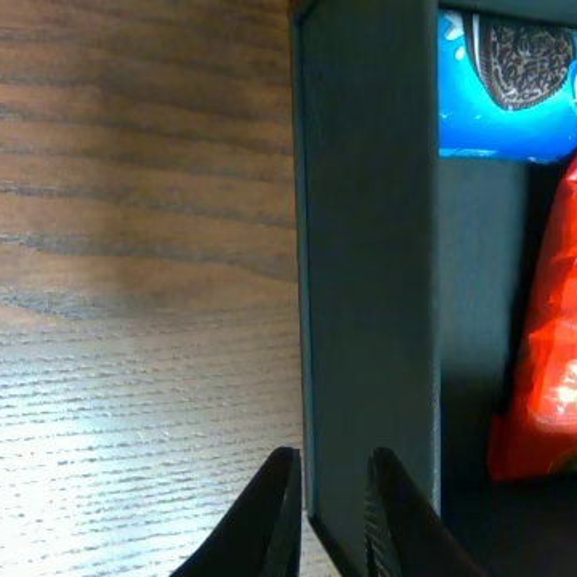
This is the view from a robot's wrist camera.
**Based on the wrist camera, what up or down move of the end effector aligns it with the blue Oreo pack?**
0.059 meters up.

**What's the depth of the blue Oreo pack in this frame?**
Around 0.158 meters.

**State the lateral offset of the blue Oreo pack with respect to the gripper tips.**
Close to 0.065 meters to the right.

